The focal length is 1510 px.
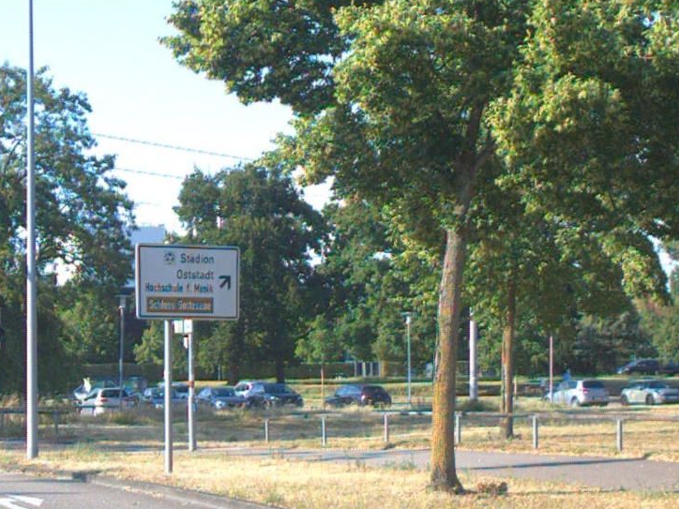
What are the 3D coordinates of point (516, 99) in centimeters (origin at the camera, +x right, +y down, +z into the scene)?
(183, -154, 1637)

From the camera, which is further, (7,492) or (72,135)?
(72,135)

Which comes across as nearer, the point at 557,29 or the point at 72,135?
the point at 557,29

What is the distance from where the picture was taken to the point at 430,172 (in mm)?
21148

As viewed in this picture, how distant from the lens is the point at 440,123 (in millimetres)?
19000

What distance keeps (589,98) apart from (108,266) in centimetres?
4385

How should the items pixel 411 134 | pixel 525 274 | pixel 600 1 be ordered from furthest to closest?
1. pixel 525 274
2. pixel 411 134
3. pixel 600 1

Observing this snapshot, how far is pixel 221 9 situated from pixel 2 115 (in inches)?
1668

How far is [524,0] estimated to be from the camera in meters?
19.1

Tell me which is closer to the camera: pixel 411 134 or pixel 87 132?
pixel 411 134

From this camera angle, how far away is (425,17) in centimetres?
1817

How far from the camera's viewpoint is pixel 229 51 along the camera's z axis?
17960 mm

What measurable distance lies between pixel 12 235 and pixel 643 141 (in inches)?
1619

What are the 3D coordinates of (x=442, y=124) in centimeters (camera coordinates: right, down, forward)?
(124, -152, 1909)

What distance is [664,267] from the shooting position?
17.6m

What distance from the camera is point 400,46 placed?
17.0m

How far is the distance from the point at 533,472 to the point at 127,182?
128 feet

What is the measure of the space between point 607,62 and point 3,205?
41.1 metres

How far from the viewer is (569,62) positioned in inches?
661

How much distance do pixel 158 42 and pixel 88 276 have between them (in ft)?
128

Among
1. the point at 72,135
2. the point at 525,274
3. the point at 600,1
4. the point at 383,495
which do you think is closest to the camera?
the point at 600,1

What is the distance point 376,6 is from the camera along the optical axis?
690 inches

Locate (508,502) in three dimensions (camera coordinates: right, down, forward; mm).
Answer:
(1926, 2714, 17545)
